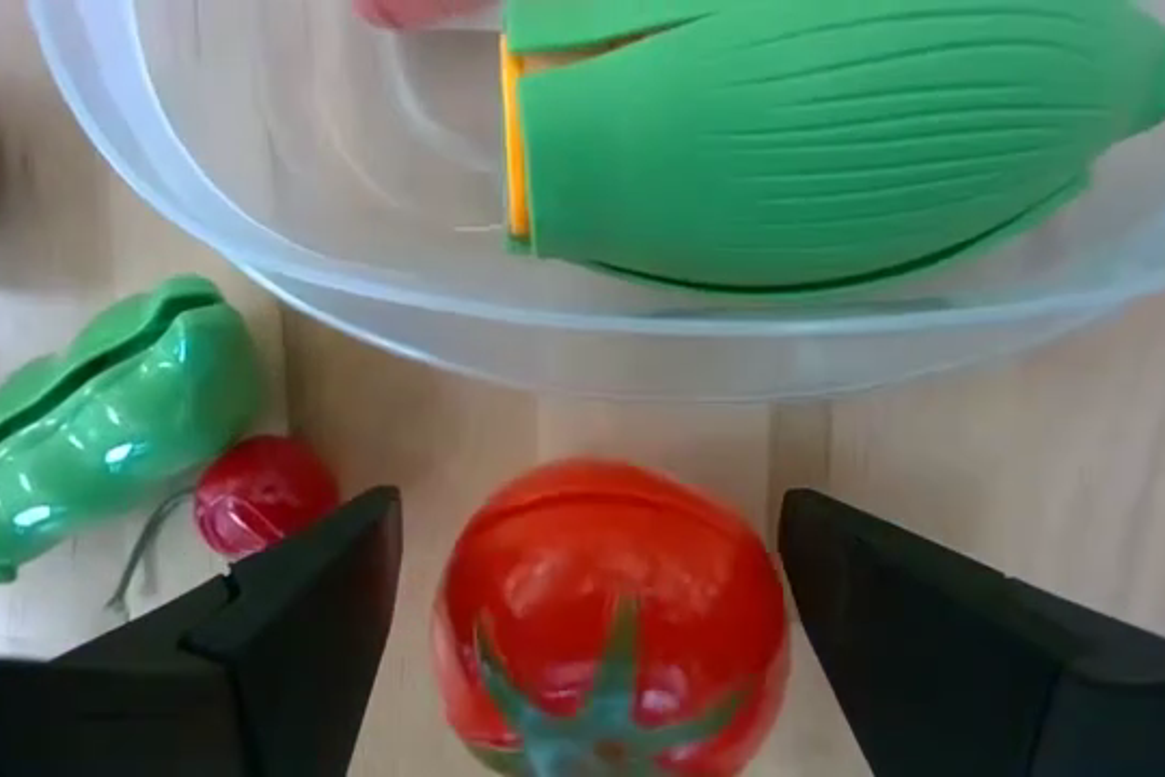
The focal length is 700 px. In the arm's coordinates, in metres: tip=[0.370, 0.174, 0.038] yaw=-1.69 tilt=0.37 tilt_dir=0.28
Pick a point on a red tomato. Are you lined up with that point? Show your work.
Red tomato: at (611, 616)
Going straight down, the gripper lands at: (595, 517)
Offset right in the picture ≈ 0.004 m
Offset up in the picture ≈ -0.010 m
Picture right, in the arm's axes = (cos(yaw), sin(yaw)) = (cos(-1.69), sin(-1.69)) = (-0.119, -0.993)
Picture up, in the arm's axes = (-sin(yaw), cos(yaw)) = (0.993, -0.119)
Move = offset right * picture right + offset up * picture up = 0.004 * (-0.119, -0.993) + (-0.010) * (0.993, -0.119) = (-0.010, -0.003) m
Goal = tip + move = (0.370, 0.174) + (-0.010, -0.003) = (0.360, 0.171) m
Distance to move = sqrt((-0.010)^2 + (-0.003)^2) = 0.010 m
Lined up (within 0.02 m)? 0.010 < 0.02, so yes
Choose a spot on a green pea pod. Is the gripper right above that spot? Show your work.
Green pea pod: at (50, 452)
Going straight down, the gripper lands at: (595, 517)
Offset right in the picture ≈ -0.091 m
Offset up in the picture ≈ 0.010 m
Picture right, in the arm's axes = (cos(yaw), sin(yaw)) = (cos(-1.69), sin(-1.69)) = (-0.119, -0.993)
Picture up, in the arm's axes = (-sin(yaw), cos(yaw)) = (0.993, -0.119)
Move = offset right * picture right + offset up * picture up = -0.091 * (-0.119, -0.993) + 0.010 * (0.993, -0.119) = (0.021, 0.089) m
Goal = tip + move = (0.370, 0.174) + (0.021, 0.089) = (0.391, 0.263) m
Distance to move = sqrt(0.021^2 + 0.089^2) = 0.091 m
Lined up (within 0.02 m)? 0.091 >= 0.02, so no
